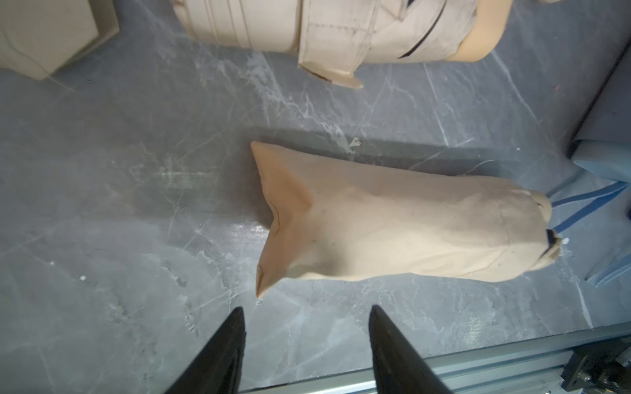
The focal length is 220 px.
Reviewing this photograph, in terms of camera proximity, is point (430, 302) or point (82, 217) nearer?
point (82, 217)

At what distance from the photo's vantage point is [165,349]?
157mm

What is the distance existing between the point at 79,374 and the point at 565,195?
1.333 ft

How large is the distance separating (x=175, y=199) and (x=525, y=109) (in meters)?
0.248

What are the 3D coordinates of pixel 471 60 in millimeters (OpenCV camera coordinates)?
(94, -71, 126)

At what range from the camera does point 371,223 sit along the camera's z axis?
0.104 meters

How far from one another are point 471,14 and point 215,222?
0.169 m

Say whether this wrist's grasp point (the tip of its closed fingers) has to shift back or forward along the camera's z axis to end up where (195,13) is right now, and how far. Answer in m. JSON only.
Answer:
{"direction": "back", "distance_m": 0.018}

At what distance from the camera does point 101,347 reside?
14.7 cm

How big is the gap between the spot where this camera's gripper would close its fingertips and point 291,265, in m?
0.022

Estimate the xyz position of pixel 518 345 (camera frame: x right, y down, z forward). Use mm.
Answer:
(247, 168, 259)

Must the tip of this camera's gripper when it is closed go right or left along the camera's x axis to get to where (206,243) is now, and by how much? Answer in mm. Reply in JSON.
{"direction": "left", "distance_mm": 65}

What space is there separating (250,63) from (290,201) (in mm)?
73

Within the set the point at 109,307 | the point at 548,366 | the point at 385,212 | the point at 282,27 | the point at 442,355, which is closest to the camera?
the point at 282,27

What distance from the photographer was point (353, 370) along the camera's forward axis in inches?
8.27

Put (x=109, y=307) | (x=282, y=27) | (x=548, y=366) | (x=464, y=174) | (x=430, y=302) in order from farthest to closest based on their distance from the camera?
1. (x=548, y=366)
2. (x=430, y=302)
3. (x=464, y=174)
4. (x=109, y=307)
5. (x=282, y=27)

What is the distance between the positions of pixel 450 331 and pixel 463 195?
0.567 ft

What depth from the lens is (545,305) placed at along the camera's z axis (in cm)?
24.4

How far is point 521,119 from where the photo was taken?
165mm

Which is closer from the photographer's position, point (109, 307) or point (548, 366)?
point (109, 307)

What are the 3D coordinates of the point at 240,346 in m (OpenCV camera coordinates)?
(-0.027, 0.057, 0.088)

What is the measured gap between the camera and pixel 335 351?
0.196 meters

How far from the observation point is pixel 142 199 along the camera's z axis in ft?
0.412

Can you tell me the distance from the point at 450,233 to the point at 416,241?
0.021m

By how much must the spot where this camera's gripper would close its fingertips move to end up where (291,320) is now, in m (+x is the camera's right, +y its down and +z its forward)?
(-0.013, 0.044, 0.080)

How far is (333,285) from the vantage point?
0.173 metres

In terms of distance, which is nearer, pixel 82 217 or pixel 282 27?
pixel 282 27
